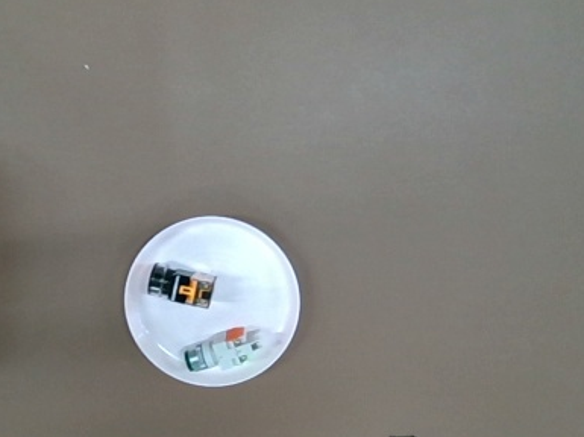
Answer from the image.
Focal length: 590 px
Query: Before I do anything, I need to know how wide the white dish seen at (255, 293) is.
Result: ~18.5 centimeters
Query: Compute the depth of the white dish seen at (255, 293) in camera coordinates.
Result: ~62.8 centimeters
